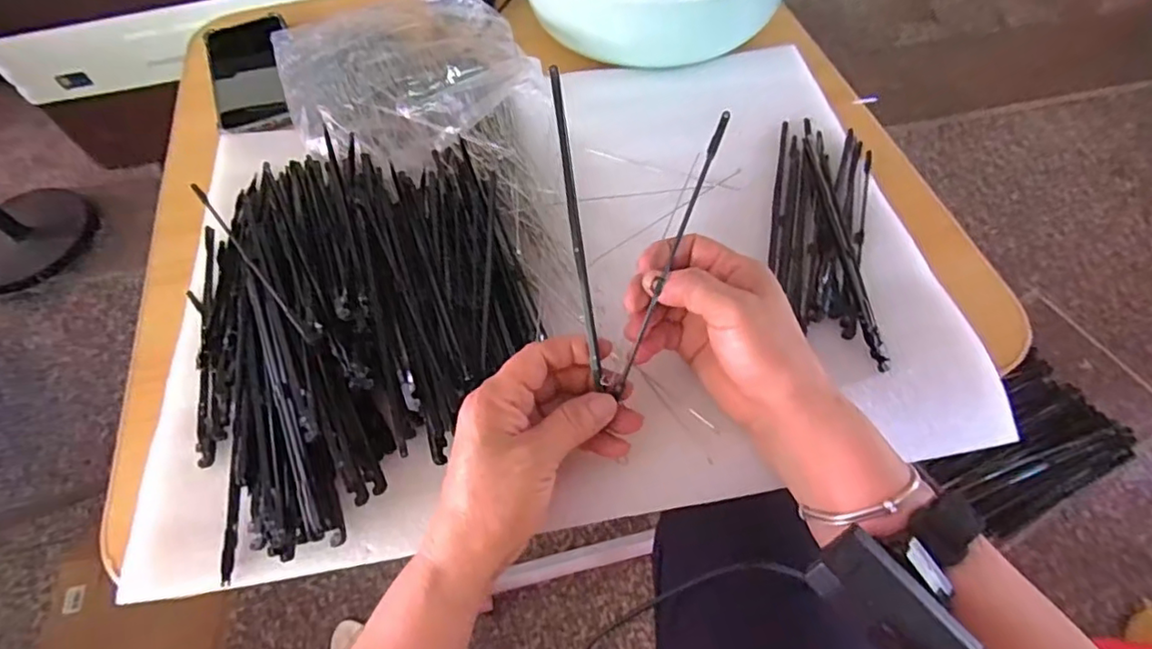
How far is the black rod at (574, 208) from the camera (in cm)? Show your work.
Opposite edges: (551, 65), (600, 391)
Physical span ≈ 17.3 cm
Span in pixels = √((600 - 551)² + (391 - 65)²) = 330 px
Focal length ≈ 590 px
Distance from the camera = focal length × physical span / span in pixels = 590 × 17.3 / 330 = 30.9 cm
